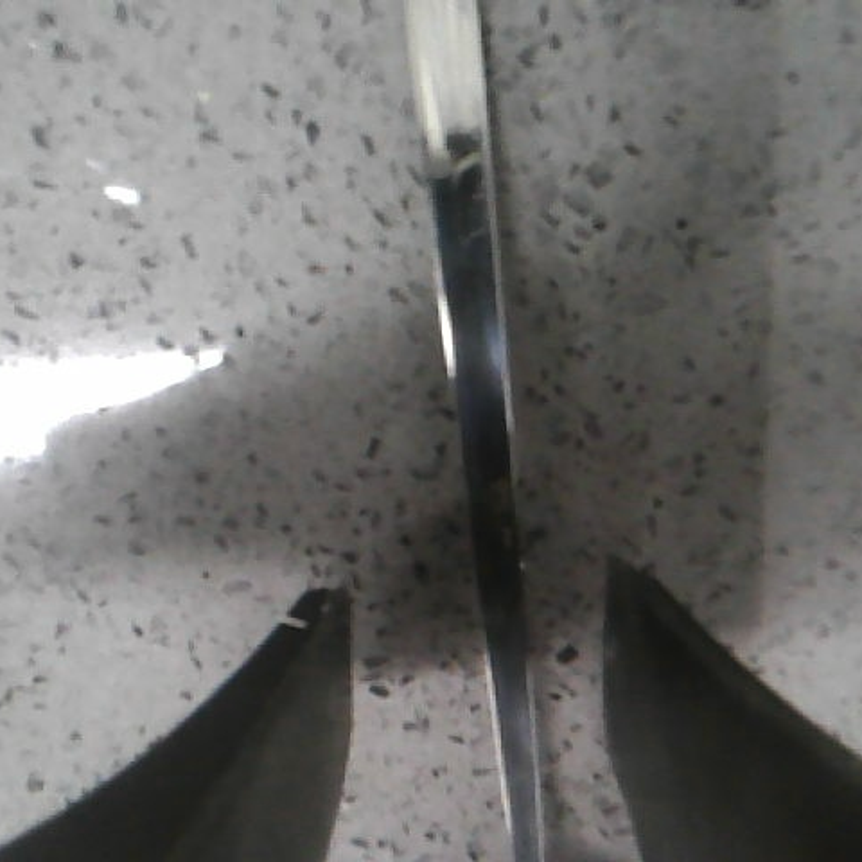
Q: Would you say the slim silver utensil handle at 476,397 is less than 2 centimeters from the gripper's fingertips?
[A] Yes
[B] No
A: [B] No
